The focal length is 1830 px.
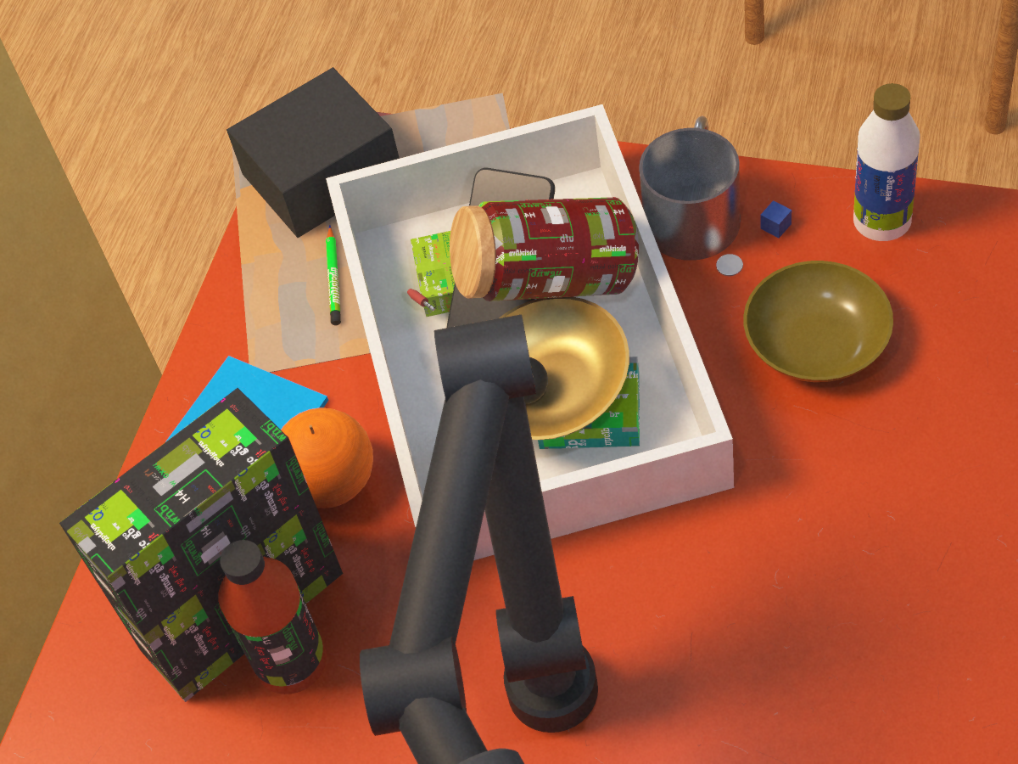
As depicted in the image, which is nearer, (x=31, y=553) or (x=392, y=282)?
(x=392, y=282)

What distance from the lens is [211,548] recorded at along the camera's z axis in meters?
1.35

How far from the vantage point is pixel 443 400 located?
158.7cm

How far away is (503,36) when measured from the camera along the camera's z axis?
2.75m

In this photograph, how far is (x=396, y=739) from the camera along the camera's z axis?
1416 millimetres

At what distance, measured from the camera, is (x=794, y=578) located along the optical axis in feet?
4.77

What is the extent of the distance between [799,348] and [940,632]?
28.7cm

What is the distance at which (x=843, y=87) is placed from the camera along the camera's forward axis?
2618 millimetres

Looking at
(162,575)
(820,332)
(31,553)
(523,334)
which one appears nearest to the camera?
(523,334)

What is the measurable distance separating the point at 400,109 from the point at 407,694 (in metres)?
1.68

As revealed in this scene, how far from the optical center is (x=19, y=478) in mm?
2050

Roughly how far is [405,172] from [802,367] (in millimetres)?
399

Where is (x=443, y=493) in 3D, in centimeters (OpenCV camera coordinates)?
(-4.2, 7.1, 116.0)

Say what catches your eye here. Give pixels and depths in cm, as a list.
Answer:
- box (310, 147): 168.8 cm
- bowl (818, 321): 158.7 cm

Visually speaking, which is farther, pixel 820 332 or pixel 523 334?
pixel 820 332

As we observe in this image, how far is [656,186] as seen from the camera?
1671 mm

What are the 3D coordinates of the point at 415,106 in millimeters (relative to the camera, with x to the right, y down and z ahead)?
(-138, -406, 2694)

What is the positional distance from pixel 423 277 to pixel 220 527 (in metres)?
0.38
